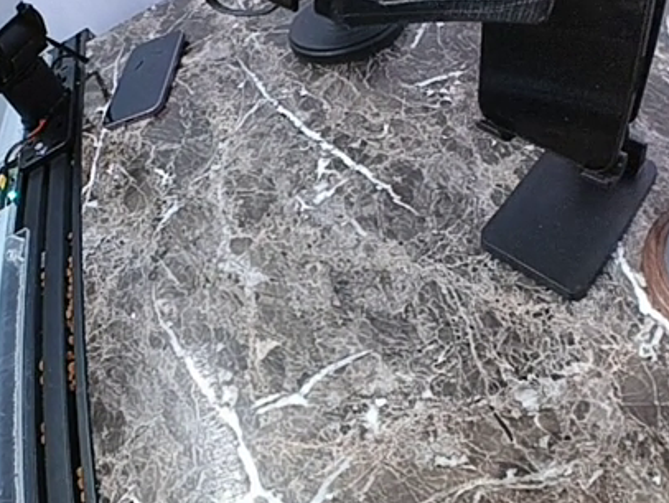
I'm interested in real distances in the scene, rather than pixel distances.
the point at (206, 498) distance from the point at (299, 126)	285 millimetres
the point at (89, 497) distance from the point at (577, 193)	345 millimetres
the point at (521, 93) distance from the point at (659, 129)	174 millimetres
